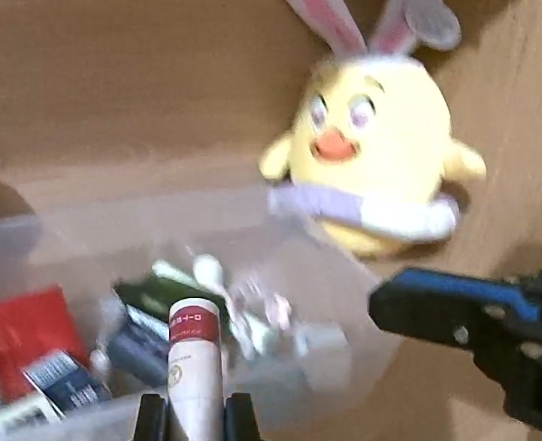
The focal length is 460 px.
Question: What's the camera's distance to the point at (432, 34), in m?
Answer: 0.382

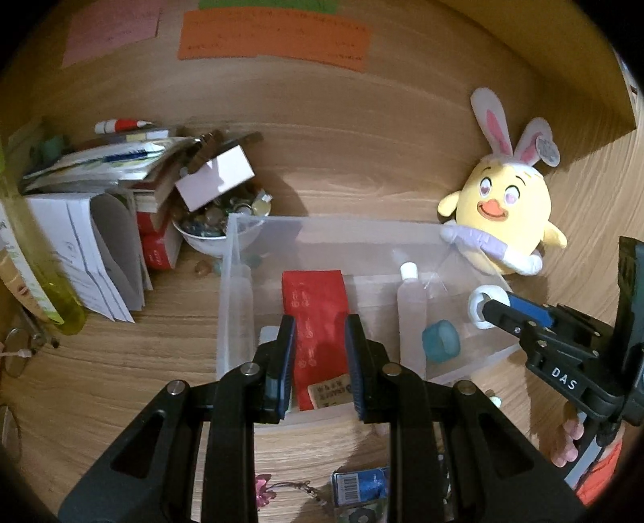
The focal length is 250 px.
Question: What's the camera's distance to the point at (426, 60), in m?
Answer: 0.215

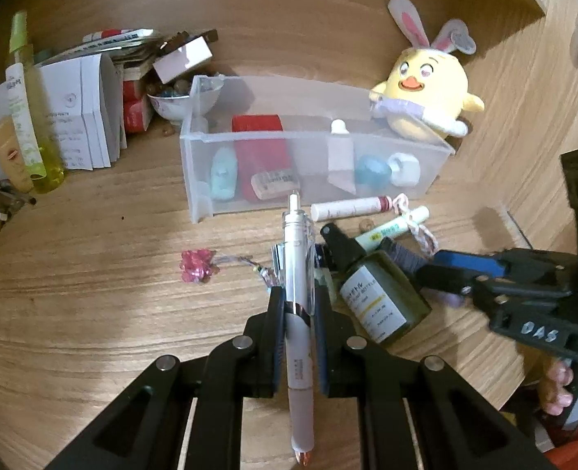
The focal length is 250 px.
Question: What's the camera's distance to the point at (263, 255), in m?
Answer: 0.187

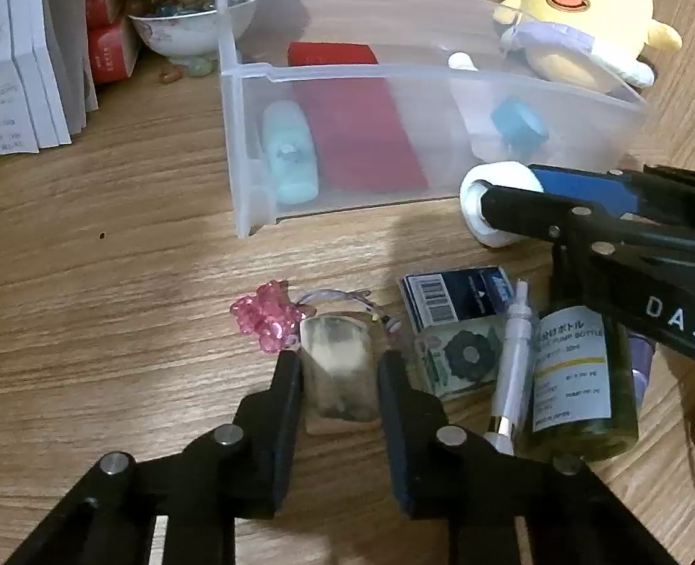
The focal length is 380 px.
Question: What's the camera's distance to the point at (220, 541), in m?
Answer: 0.051

